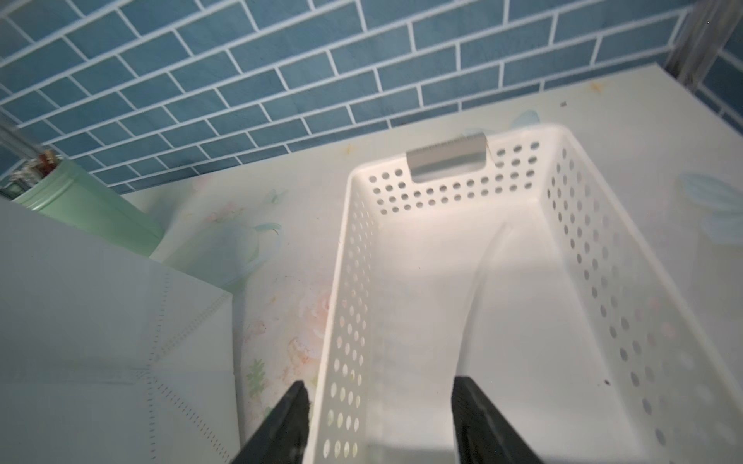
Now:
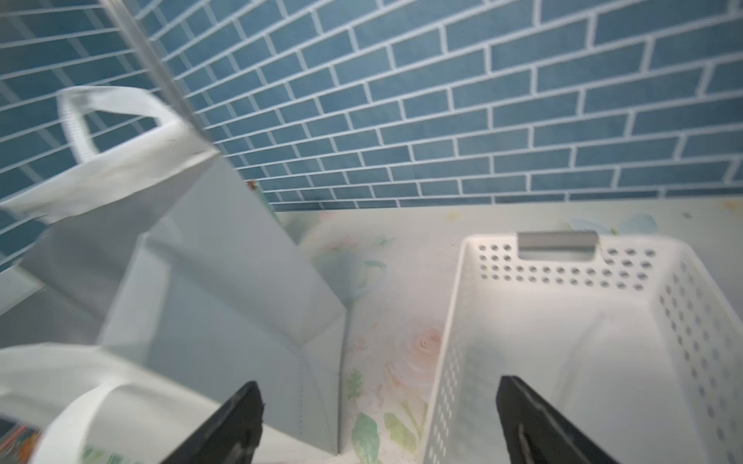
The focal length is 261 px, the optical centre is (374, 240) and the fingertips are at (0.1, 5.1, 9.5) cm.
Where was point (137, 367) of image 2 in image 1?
out of view
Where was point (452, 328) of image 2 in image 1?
[341, 285]
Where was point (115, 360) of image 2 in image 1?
out of view
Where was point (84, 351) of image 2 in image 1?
out of view
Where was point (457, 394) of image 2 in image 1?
[368, 352]
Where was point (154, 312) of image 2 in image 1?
out of view
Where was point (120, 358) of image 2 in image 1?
out of view
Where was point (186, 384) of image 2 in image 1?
out of view
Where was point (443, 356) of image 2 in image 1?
[331, 323]
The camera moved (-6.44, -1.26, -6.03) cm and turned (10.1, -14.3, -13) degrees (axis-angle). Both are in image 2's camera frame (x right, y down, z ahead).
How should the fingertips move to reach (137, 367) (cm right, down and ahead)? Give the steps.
Same point in image 1: out of view, so can't triangulate
Estimated depth: about 13.8 cm
Right of the camera: about -12.6 cm
Down from the camera: about 6.3 cm
From the fingertips = (right, down, depth) - fingertips = (-12.6, 6.3, 13.8) - (0.1, 5.1, 9.5) = (-12.7, 1.2, 4.3) cm
Is that point where the fingertips would close? no
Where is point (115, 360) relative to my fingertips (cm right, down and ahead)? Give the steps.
Same point in image 1: out of view, so can't triangulate
Estimated depth: about 13.2 cm
Right of the camera: about -13.2 cm
Down from the camera: about 5.7 cm
From the fingertips = (right, down, depth) - fingertips = (-13.2, 5.7, 13.2) - (0.1, 5.1, 9.5) = (-13.3, 0.6, 3.7) cm
Is that point where the fingertips would close? no
